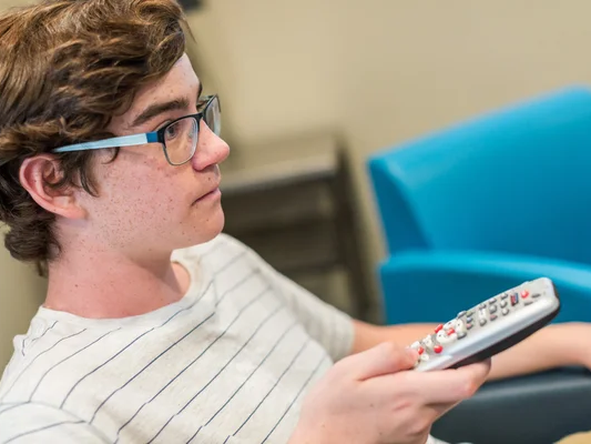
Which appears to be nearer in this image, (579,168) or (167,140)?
(167,140)

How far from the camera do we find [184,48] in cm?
84

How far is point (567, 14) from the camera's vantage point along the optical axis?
6.55 feet

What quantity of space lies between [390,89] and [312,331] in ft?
4.13

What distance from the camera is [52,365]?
75 cm

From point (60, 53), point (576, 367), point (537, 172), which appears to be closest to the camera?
point (60, 53)

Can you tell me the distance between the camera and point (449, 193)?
1.34 m

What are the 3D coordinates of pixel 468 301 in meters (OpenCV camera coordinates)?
(0.31, 0.14, 1.26)

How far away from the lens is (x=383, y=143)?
7.36ft

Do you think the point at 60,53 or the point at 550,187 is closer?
the point at 60,53

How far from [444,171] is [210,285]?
0.58 m

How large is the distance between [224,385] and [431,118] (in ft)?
4.99

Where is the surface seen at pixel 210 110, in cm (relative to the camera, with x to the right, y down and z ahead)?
(-11, -14, 90)

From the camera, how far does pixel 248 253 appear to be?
111 cm

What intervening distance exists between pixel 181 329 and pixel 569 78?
1.62m

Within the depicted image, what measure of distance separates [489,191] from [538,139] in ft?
0.57

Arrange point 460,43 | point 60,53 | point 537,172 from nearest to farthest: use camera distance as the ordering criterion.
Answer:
point 60,53 → point 537,172 → point 460,43

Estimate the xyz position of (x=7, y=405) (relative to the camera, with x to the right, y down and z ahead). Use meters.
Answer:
(-0.30, 0.19, 0.72)

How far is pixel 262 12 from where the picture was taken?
216 cm

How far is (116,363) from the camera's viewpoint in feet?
2.57

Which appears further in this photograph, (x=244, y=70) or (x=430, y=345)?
(x=244, y=70)

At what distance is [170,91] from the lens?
0.81m

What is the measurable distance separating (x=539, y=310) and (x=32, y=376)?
0.53 m
